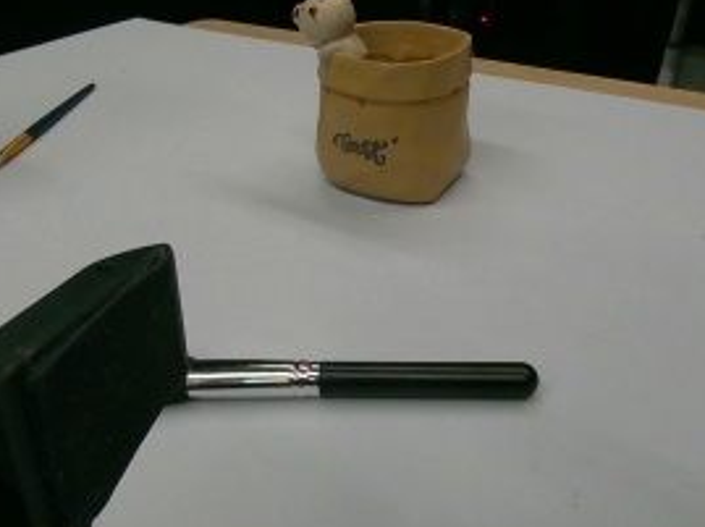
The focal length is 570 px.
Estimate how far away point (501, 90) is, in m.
0.444
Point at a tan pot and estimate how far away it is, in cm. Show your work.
Position in the image: (394, 93)
Endpoints: (321, 111), (465, 111)
Apparent size = 465 - 321 = 144 px
True size ~ 7.3 cm
Depth = focal length * true size / apparent size = 570 * 7.3 / 144 = 28.9 cm
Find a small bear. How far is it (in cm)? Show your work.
Position in the image: (321, 14)
Endpoints: (298, 29), (355, 17)
Apparent size = sqrt((355 - 298)**2 + (29 - 17)**2) = 58 px
True size ~ 2.7 cm
Depth = focal length * true size / apparent size = 570 * 2.7 / 58 = 26.5 cm
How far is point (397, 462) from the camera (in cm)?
17.6
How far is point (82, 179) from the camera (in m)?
0.341
